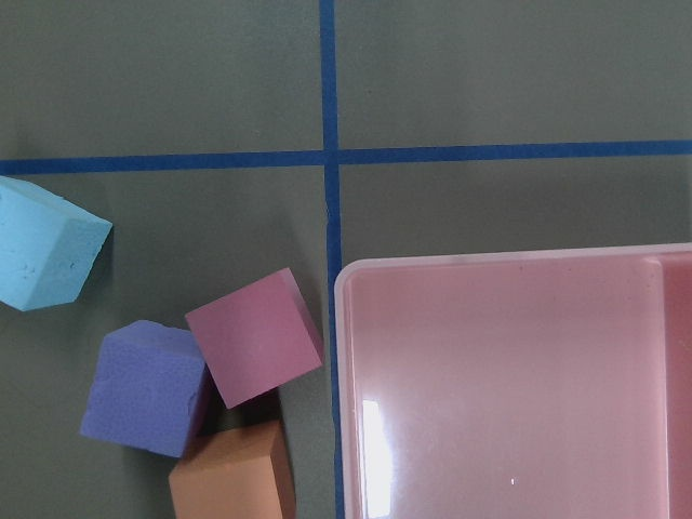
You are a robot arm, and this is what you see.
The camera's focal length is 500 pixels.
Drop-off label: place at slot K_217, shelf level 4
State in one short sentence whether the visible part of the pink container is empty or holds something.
The visible part of the pink container is empty.
Give me the depth of the pink bin at <507, 378>. Answer in metres. Just the number.
0.348
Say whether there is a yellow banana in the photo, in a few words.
No, there isn't.
Which one is farther, camera-wise: the point at <26, 267> or the point at <484, 331>?
point at <484, 331>
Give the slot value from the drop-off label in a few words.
K_217
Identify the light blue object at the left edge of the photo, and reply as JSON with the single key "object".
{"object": "block"}
